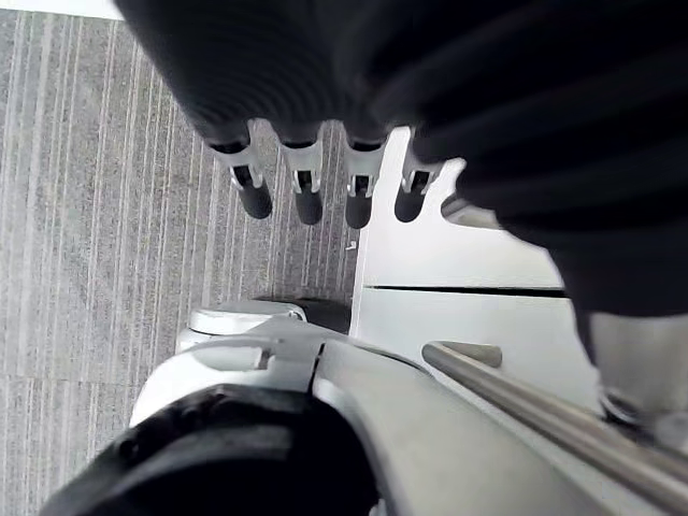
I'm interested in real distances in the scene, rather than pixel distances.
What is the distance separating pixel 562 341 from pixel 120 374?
0.749 meters

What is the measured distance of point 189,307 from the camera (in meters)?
0.637

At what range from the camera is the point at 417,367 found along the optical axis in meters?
0.102

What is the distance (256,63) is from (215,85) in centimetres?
1.4

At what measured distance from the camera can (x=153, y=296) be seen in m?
0.629

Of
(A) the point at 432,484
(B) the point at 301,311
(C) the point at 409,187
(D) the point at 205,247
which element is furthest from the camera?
(D) the point at 205,247

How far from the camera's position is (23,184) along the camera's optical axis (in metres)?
0.602

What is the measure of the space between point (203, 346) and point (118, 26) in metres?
0.796

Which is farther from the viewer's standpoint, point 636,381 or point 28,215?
point 28,215

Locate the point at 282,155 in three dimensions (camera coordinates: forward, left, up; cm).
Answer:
(64.7, 14.3, 22.3)

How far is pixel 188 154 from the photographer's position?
0.631 meters

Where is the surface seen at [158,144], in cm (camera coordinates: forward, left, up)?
(62.5, 37.4, 23.5)

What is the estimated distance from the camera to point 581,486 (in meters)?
0.061

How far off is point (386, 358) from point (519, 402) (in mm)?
41

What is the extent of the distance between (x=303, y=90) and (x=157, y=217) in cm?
66.6

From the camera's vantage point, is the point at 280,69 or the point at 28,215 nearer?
the point at 280,69

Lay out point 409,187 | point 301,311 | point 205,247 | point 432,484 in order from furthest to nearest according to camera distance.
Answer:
point 205,247 → point 301,311 → point 409,187 → point 432,484

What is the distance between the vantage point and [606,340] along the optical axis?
0.069m

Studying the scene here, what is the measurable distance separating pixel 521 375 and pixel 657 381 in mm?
77

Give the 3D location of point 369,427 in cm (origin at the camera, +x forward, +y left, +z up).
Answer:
(7.1, -0.3, -3.5)

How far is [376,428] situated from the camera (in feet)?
0.230

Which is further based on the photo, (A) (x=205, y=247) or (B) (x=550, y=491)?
(A) (x=205, y=247)

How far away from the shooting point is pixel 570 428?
0.064 meters
